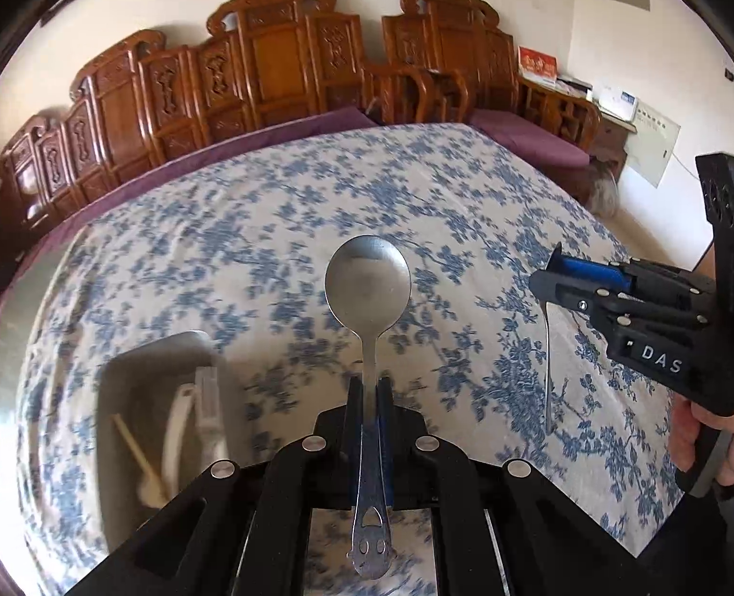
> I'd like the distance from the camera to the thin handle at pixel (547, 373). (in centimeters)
21.1cm
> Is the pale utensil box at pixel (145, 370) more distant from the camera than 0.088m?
yep
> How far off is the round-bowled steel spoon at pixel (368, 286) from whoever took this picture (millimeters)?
153mm
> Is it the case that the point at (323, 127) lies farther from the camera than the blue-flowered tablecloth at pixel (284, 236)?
yep
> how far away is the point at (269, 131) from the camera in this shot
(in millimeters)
930mm
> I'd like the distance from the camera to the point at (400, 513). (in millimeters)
155mm
